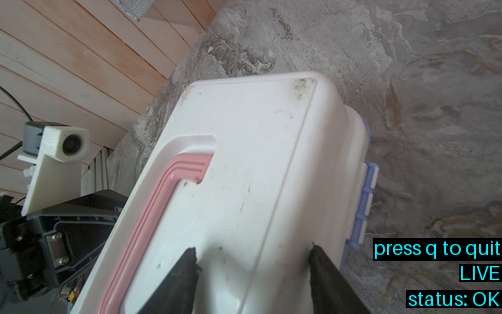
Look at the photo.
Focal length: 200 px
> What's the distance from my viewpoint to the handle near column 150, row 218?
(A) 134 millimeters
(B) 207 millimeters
A
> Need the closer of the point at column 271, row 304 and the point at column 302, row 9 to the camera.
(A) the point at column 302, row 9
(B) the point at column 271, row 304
B
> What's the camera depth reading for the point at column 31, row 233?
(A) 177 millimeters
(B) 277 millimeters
A
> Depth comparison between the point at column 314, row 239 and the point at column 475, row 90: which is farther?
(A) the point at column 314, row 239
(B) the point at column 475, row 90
B
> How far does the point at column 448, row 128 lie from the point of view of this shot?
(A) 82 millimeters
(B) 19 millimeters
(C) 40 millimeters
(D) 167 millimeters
D
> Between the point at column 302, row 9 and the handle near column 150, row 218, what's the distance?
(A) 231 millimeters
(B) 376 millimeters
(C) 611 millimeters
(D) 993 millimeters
B
